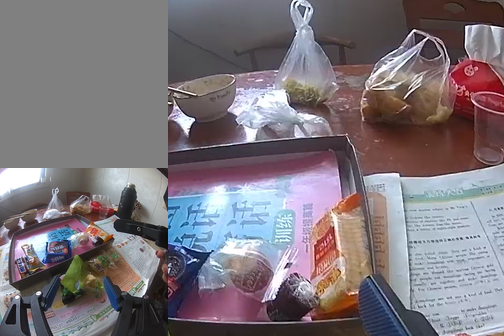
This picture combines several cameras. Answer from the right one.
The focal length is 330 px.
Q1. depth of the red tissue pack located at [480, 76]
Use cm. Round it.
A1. Approximately 45 centimeters.

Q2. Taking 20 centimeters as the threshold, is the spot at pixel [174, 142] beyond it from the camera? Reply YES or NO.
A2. YES.

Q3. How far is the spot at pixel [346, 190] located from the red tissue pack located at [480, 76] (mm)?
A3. Approximately 293 millimeters.

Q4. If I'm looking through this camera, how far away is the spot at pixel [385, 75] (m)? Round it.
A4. Approximately 0.47 meters.

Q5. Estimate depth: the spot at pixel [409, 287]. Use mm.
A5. Approximately 242 millimeters.

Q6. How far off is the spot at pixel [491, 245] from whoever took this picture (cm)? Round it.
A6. Approximately 28 centimeters.

